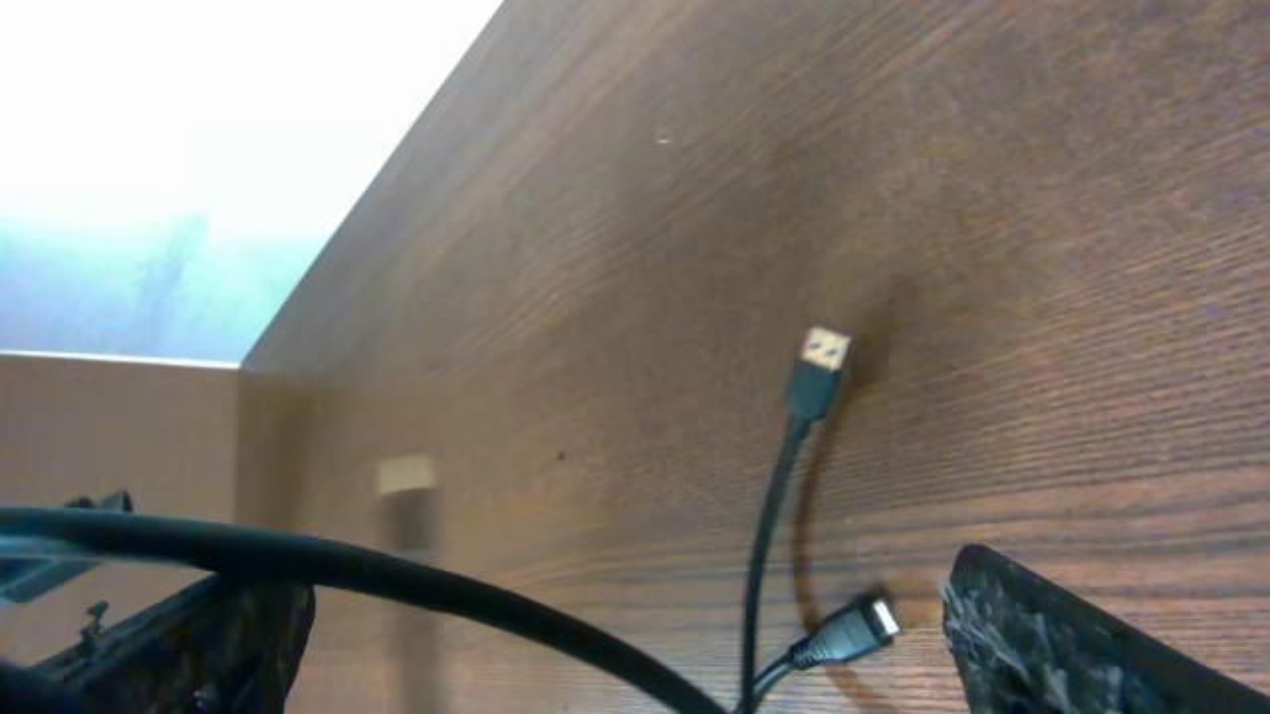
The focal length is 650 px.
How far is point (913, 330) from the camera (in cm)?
21.2
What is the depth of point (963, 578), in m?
0.09
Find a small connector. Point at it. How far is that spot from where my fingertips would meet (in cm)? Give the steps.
Where the fingertips would meet: at (628, 590), depth ~ 9.5 cm
Small connector: at (818, 367), depth ~ 22.7 cm
Forward = object depth - fingertip depth = 22.7 - 9.5 = 13.2 cm
Right of the fingertips ~ 6.6 cm
Down from the fingertips ~ -3.0 cm
Straight-line distance = sqrt(forward**2 + right**2 + down**2) = sqrt(13.2**2 + 6.6**2 + (-3.0)**2) = 15.1 cm
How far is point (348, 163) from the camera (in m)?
0.59
